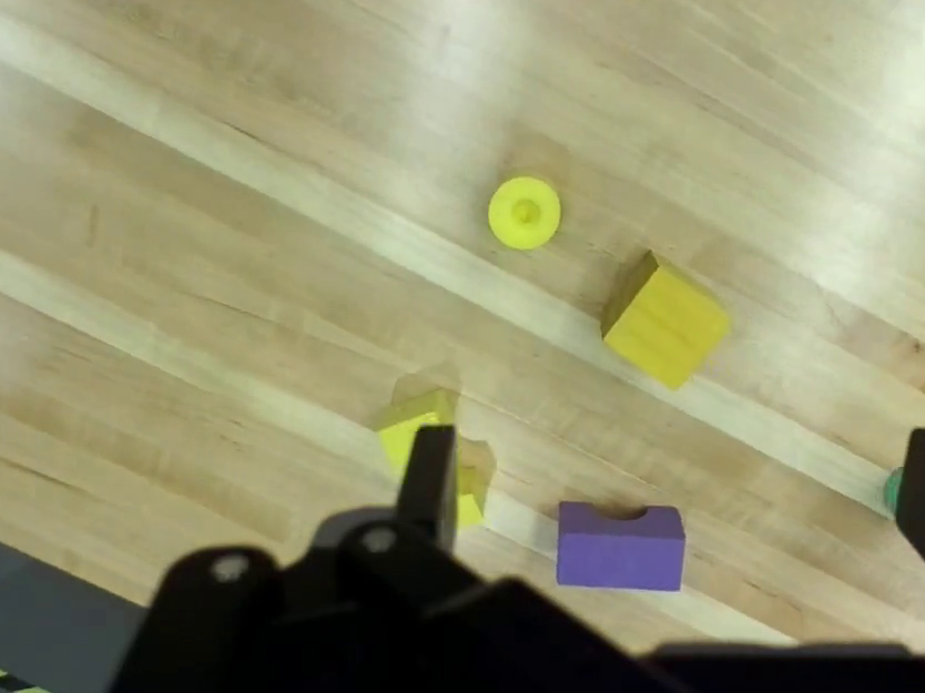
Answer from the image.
How much length does the notch have? In cm, please. 7.6
Estimate the distance from the camera to the notch. In cm, please. 49.0
Measure the width of the notch from the image. In cm, please. 4.3
Measure the yellow cube at column 674, row 328 to the notch at column 619, row 558, straight line. In cm, please. 15.0
